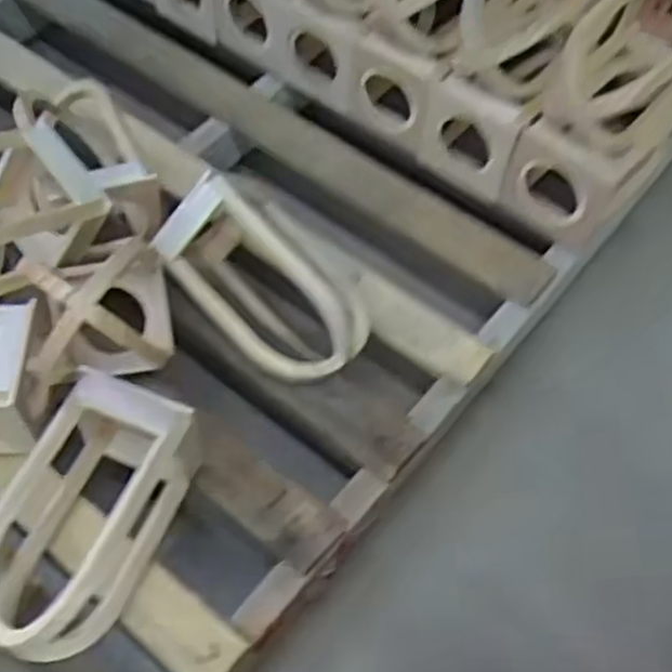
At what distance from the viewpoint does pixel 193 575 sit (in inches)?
39.03

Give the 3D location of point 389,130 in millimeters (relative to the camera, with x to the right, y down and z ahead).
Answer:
(69, -268, 1113)

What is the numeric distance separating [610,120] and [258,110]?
475 millimetres

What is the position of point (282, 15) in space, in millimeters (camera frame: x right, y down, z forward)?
(-75, -446, 1187)

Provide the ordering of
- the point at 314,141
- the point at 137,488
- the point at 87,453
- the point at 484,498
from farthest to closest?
the point at 314,141
the point at 484,498
the point at 87,453
the point at 137,488

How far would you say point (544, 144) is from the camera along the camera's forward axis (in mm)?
1008

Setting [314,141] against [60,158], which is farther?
[314,141]

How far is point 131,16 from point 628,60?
74.7cm

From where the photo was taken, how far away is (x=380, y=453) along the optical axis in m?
0.91

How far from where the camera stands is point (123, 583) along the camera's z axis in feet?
2.64

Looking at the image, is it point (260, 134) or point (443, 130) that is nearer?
point (443, 130)

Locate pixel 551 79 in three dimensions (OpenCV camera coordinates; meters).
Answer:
(0.262, -0.312, 1.053)

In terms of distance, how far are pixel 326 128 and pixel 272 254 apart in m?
0.30

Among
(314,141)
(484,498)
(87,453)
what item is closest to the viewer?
(87,453)

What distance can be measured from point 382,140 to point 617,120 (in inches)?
11.44

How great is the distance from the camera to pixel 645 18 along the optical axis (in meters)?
1.06

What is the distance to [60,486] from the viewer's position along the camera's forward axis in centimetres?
86.4

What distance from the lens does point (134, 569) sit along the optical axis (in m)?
0.81

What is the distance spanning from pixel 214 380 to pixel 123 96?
2.117ft

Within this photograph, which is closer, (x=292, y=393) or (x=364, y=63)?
(x=292, y=393)

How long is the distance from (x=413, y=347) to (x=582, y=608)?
404 millimetres

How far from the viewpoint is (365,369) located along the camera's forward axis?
1.03 meters

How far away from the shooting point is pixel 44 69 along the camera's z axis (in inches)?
49.44
